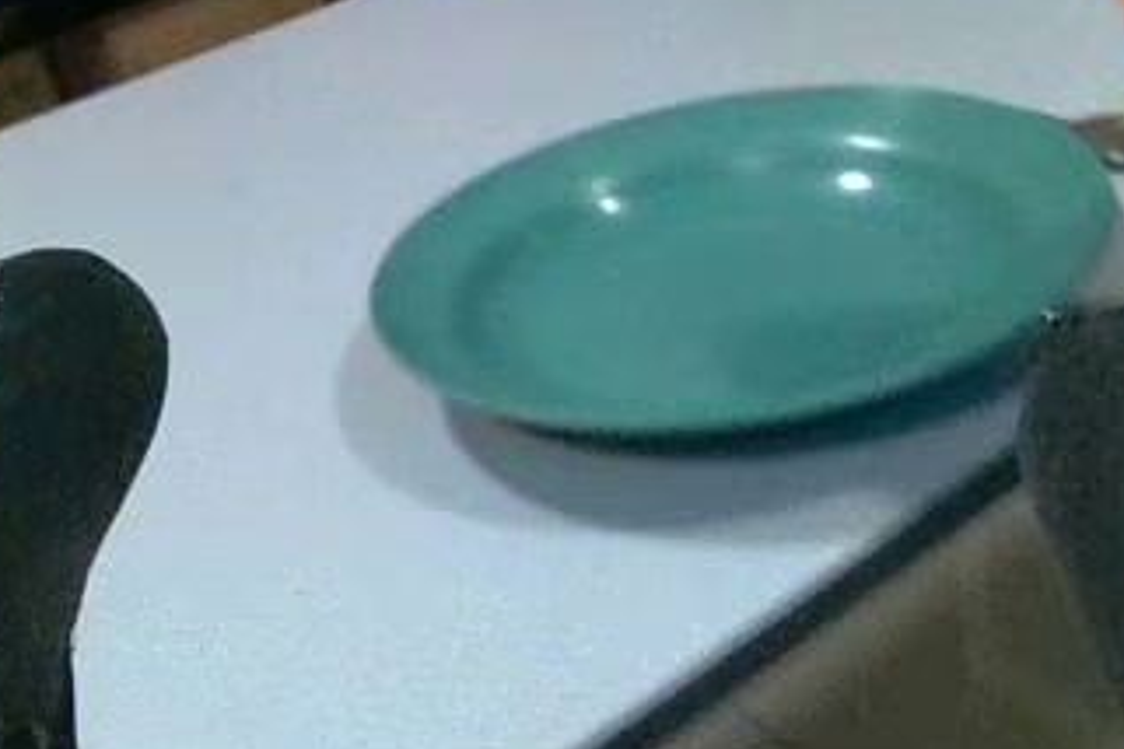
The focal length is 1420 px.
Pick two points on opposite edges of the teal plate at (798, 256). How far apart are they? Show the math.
Physical size ≈ 21.2 cm
Endpoints: (376, 325), (1116, 205)
Apparent size = √((1116 - 376)² + (325 - 205)²) = 750 px
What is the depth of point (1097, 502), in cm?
8.9
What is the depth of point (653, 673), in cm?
30.6
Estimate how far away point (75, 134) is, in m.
0.786
